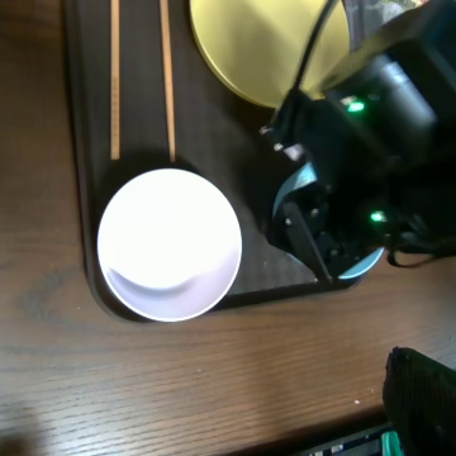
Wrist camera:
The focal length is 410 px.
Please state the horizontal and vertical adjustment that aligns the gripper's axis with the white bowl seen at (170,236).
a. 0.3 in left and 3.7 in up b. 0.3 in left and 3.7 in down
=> b.
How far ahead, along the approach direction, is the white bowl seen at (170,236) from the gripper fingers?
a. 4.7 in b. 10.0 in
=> b.
